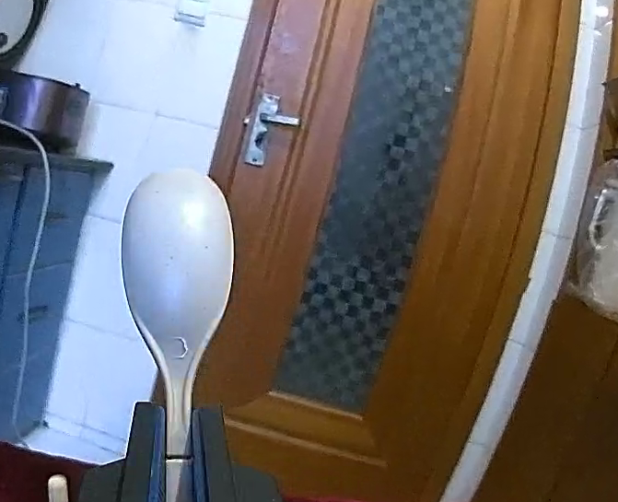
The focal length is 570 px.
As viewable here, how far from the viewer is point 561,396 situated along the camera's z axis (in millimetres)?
1126

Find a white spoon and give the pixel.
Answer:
[178,240]

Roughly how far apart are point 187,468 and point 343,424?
4.620 feet

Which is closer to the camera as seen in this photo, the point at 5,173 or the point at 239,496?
the point at 239,496

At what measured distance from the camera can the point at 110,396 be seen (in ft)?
4.813

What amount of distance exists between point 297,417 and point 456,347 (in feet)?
1.492

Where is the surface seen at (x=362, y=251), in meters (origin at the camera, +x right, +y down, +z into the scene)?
(0.134, 0.000, 1.422)

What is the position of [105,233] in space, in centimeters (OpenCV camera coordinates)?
(-53.0, -4.8, 142.3)

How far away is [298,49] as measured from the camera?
4.456 ft

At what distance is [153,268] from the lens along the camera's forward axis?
0.128 meters

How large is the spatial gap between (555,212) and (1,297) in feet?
4.448

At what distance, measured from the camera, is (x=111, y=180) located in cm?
141.0

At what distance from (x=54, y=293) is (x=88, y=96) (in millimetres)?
507

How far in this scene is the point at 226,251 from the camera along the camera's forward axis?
139mm

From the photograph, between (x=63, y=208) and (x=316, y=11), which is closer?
(x=63, y=208)

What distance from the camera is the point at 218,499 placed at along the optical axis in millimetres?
86

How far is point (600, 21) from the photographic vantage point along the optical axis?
1.353 meters
